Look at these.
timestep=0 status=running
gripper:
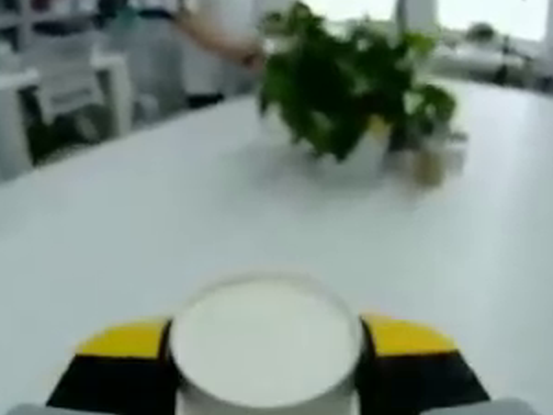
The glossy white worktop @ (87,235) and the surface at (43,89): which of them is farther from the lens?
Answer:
It would be the surface at (43,89).
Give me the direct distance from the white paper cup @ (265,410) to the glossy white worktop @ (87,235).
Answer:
Somewhere around 56.5 cm.
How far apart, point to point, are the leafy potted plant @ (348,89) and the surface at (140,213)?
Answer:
It's about 39.5 cm.
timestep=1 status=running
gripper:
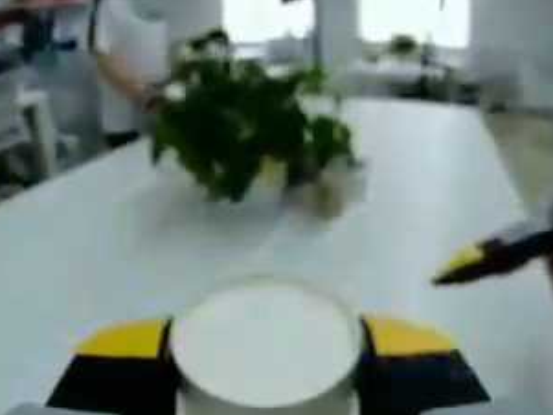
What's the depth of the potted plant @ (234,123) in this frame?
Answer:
It's roughly 61.8 cm from the lens.
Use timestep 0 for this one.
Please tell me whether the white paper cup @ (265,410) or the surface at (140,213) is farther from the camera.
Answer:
The surface at (140,213) is farther.
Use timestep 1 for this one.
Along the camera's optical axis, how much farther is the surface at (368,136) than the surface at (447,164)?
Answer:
Looks like 25.1 cm.
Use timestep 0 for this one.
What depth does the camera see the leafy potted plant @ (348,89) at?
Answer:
About 57.7 cm from the camera.
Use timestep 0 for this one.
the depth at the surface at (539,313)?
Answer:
That's 39.3 cm.
